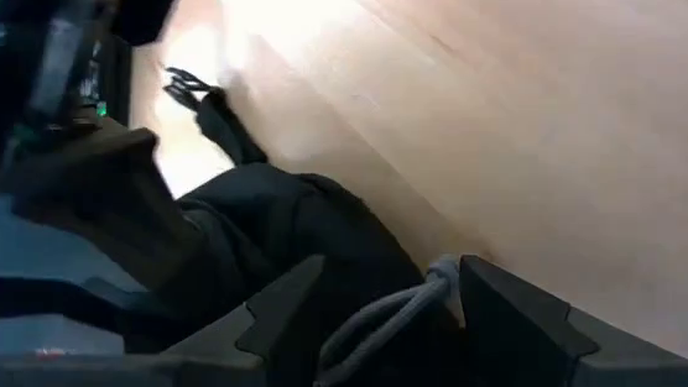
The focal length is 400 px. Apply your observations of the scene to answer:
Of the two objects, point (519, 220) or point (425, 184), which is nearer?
point (519, 220)

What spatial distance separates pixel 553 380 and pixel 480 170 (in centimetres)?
7.8

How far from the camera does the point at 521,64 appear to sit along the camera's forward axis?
0.380ft

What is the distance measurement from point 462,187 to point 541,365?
0.254ft

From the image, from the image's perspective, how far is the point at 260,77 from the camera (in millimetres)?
219

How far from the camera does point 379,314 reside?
134 millimetres

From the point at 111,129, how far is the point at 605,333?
0.140 meters

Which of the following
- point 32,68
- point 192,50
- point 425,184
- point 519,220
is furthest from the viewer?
point 192,50

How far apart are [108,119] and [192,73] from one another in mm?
161

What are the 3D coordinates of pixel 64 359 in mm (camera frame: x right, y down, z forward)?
(-24, 14, 35)

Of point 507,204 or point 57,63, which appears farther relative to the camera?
point 507,204

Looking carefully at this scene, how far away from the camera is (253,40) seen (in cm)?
21.8

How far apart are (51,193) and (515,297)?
0.110 m

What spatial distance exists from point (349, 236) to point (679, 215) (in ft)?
0.331

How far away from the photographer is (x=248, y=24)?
0.721 ft

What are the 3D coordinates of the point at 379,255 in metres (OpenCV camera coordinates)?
(0.013, 0.023, 0.149)

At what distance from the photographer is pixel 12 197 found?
9.2 cm

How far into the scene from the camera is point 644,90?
3.73 inches

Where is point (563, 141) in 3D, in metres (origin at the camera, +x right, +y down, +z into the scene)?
(0.062, -0.015, 0.110)

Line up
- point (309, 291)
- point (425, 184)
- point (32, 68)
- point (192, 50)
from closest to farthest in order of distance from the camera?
point (309, 291)
point (32, 68)
point (425, 184)
point (192, 50)

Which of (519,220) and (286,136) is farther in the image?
(286,136)

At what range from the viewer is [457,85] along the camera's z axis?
132 mm

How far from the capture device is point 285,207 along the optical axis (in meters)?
0.163
